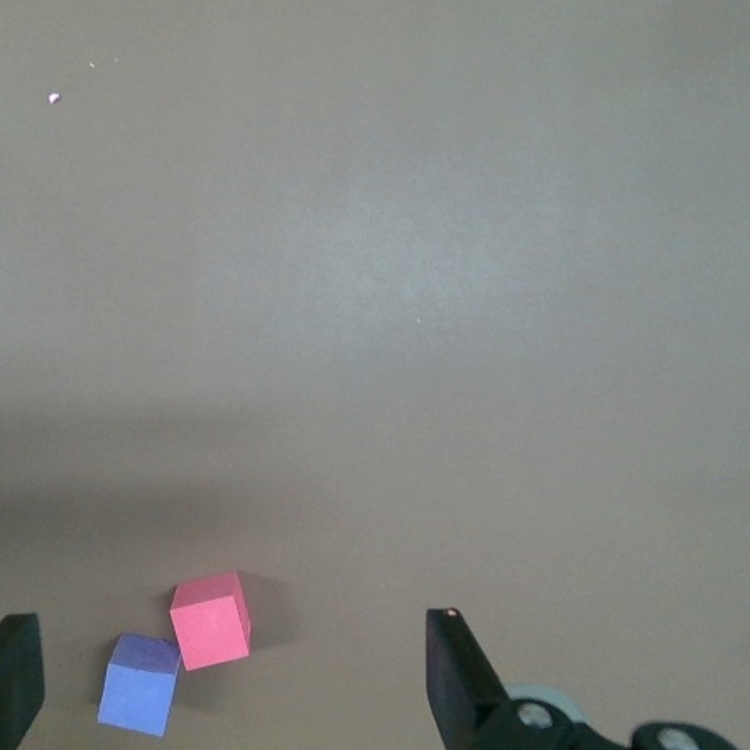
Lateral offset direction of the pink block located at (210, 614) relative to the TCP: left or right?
left

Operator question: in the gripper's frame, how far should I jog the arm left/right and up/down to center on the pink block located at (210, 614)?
47 mm left and 195 mm down

